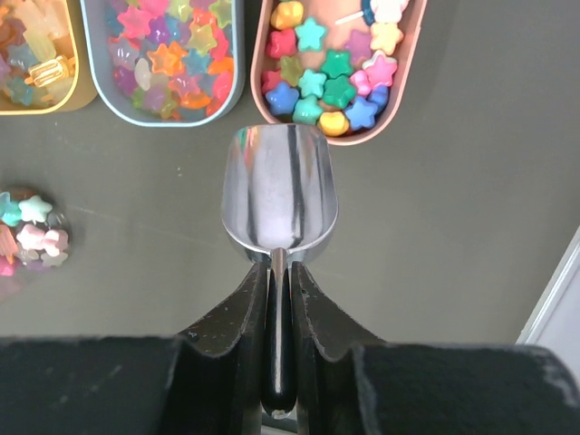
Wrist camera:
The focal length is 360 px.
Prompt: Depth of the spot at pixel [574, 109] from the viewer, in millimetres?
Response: approx. 272 mm

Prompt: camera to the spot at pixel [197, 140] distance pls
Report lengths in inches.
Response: approx. 11.6 in

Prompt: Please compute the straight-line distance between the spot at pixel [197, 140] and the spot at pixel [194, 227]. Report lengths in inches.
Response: approx. 3.1 in

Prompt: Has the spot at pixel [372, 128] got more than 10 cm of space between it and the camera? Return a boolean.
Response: true

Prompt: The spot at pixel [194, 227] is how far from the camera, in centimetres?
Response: approx. 32.0 cm

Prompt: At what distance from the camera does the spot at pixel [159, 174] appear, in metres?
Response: approx. 0.306 m

